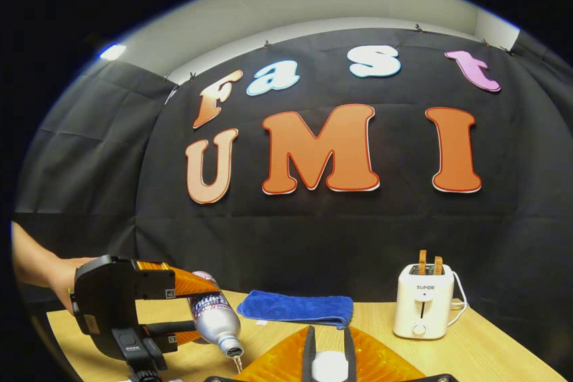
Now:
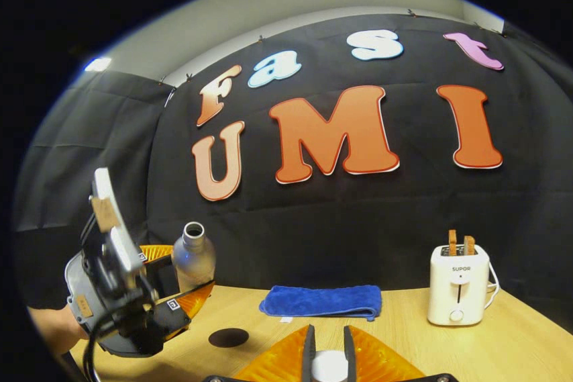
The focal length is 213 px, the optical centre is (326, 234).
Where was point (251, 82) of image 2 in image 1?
[249, 90]
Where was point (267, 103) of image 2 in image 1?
[262, 112]
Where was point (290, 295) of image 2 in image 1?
[266, 300]
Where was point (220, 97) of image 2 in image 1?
[218, 102]
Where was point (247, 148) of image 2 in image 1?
[238, 156]
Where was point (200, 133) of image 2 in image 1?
[195, 136]
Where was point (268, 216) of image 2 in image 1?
[251, 224]
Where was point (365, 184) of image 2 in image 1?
[345, 200]
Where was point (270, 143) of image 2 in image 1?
[260, 153]
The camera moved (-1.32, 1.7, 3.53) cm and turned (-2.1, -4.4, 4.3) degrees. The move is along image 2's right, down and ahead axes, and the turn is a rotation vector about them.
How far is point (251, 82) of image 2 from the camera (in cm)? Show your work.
Match in image 1: (249, 90)
Lens distortion: too large to triangulate
Estimated depth ≈ 59.3 cm
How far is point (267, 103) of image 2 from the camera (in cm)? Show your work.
Match in image 1: (262, 112)
Lens distortion: too large to triangulate
Estimated depth ≈ 57.5 cm
